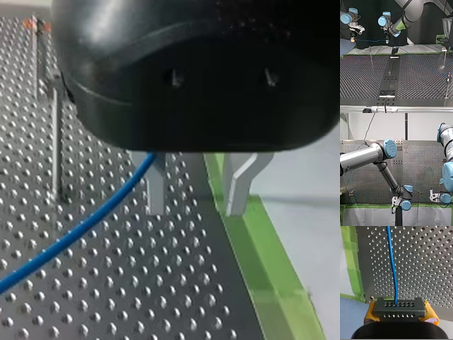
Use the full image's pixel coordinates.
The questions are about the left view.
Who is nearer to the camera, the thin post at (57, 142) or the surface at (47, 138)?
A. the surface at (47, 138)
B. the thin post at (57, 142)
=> B
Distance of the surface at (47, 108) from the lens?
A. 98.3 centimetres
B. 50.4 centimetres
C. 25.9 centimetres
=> B
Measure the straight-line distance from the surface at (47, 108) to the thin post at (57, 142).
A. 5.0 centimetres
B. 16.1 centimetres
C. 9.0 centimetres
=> B
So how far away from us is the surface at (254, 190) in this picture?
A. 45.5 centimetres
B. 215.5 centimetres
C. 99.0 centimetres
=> A
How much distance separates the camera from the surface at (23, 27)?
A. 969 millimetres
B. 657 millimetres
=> B
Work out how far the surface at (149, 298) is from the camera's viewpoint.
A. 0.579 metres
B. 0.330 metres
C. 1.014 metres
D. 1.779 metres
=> B
